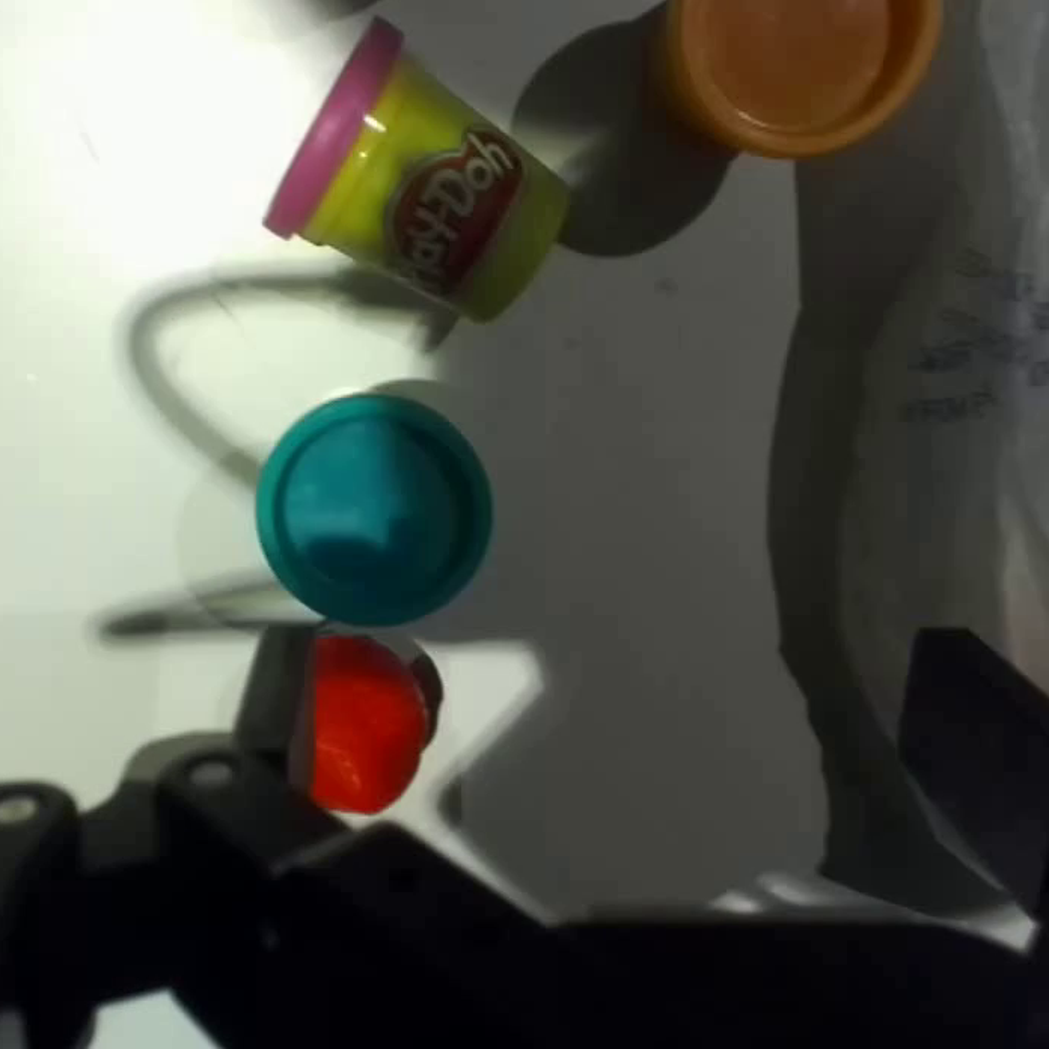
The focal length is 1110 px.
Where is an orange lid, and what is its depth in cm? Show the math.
Pixel: (799, 36)
Edge pixels: (668, 60), (929, 60)
Size in the image = 929 - 668 = 261 px
True size ~ 5.0 cm
Distance from the camera = focal length * true size / size in the image = 1110 * 5.0 / 261 = 21.3 cm
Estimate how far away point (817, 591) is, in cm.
30.1
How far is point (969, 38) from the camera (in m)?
0.25
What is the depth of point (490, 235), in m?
0.24
